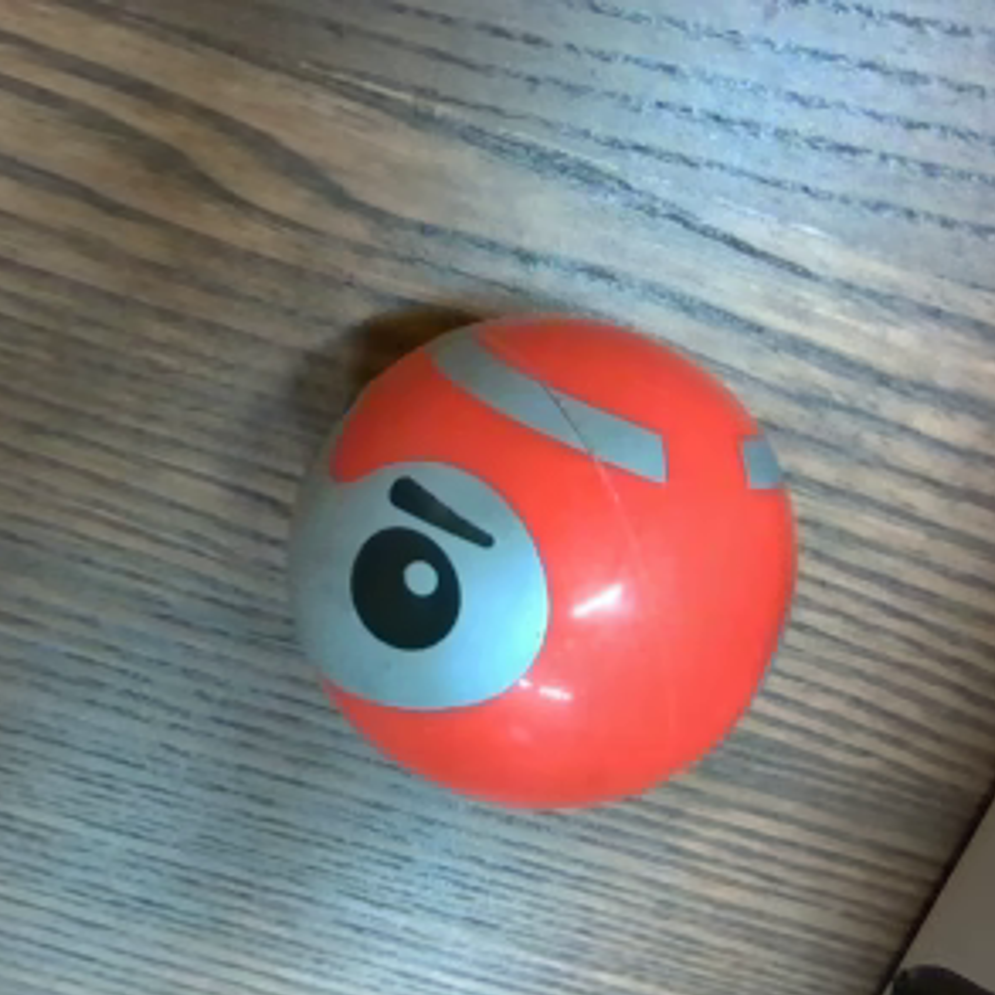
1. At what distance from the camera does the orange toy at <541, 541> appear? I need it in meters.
0.107 meters.
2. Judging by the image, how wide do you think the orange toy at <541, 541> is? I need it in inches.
About 2.1 inches across.
